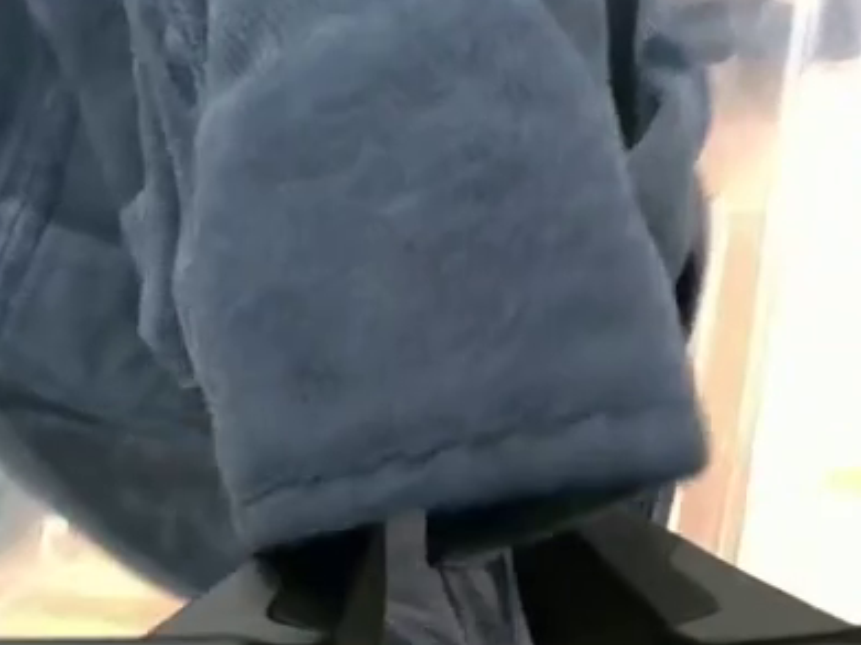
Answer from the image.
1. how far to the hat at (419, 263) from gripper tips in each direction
8 millimeters to the left / 39 millimeters up / 19 millimeters back
